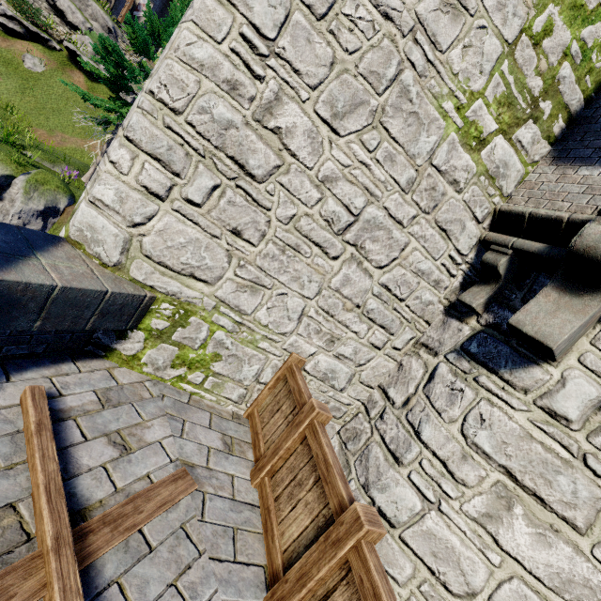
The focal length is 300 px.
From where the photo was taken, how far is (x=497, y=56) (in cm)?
337

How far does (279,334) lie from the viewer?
160 inches

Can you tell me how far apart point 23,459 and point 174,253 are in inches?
84.2

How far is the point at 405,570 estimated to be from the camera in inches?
144

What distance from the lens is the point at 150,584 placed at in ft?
6.97

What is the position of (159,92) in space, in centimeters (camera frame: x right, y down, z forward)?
(-135, -199, 287)

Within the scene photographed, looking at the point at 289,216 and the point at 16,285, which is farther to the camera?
the point at 289,216

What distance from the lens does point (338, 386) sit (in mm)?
4676

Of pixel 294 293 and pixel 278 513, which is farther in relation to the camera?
pixel 294 293

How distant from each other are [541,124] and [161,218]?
477 cm

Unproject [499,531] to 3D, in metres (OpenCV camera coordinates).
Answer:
(2.21, 2.58, 3.34)

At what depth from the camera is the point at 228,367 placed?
4.06 m

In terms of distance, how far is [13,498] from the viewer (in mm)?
2035

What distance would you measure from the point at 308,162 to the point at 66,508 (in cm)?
362

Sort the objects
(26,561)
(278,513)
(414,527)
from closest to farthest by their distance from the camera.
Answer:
(26,561) < (278,513) < (414,527)

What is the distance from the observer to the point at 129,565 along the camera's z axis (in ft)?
7.00

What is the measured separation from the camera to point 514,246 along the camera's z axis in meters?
3.74

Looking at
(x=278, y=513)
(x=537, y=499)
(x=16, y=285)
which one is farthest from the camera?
(x=537, y=499)

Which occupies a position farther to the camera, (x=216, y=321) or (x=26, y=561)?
(x=216, y=321)

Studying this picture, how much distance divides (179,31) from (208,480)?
4.50 m

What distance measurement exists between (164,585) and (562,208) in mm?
5236

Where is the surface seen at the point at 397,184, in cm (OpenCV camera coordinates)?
(118, -141, 365)

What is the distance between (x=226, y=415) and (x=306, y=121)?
379 centimetres
